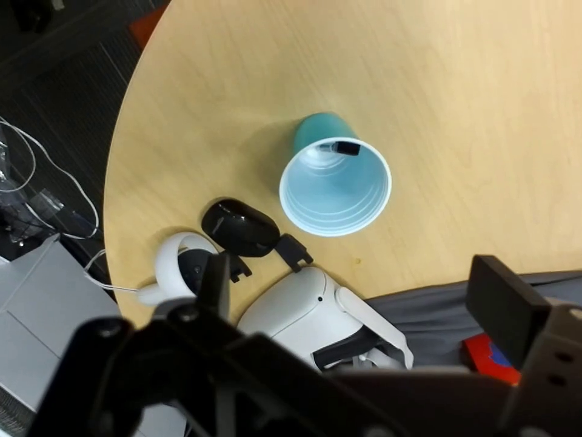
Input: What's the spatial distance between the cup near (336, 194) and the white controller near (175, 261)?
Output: 17.9 cm
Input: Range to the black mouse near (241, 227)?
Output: 49.0 cm
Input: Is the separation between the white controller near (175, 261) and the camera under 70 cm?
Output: Yes
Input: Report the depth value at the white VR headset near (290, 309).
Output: 51.7 cm
